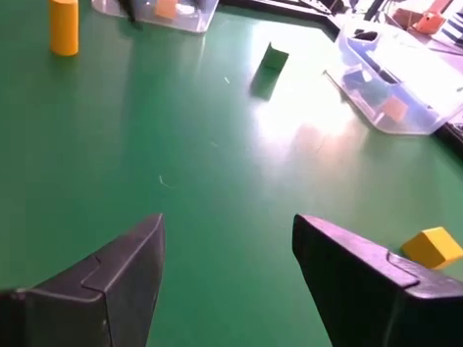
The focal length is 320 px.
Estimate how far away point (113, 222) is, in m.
0.25
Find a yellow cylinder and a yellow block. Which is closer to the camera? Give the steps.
Yellow cylinder: at (62, 36), depth ≈ 36.0 cm
Yellow block: at (432, 249), depth ≈ 28.6 cm
Compare the depths: 28.6 < 36.0
Closer: yellow block
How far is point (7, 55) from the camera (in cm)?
35.0
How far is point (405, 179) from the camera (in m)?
0.40
